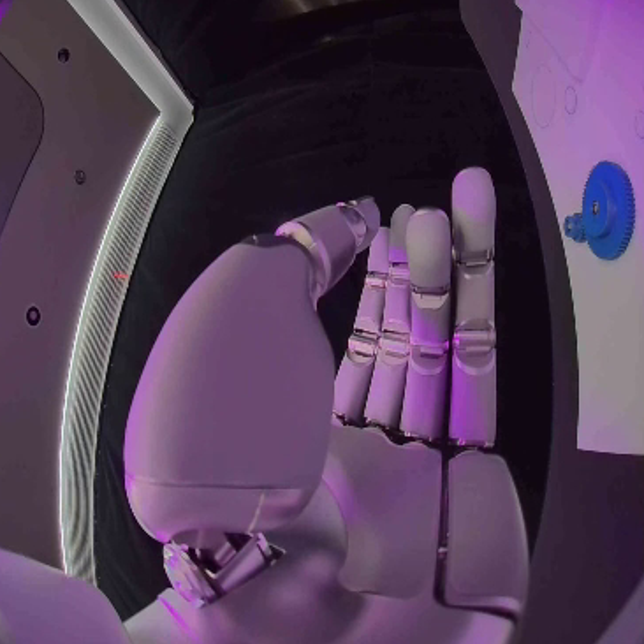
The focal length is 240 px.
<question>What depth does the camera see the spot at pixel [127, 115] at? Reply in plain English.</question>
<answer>102.3 cm from the camera.</answer>
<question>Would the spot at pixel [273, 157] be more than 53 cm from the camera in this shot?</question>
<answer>yes</answer>
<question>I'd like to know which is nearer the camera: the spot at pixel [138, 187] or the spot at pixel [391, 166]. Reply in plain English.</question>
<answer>The spot at pixel [391, 166], I think.</answer>
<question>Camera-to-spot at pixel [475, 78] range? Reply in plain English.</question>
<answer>Its depth is about 54.4 cm.</answer>
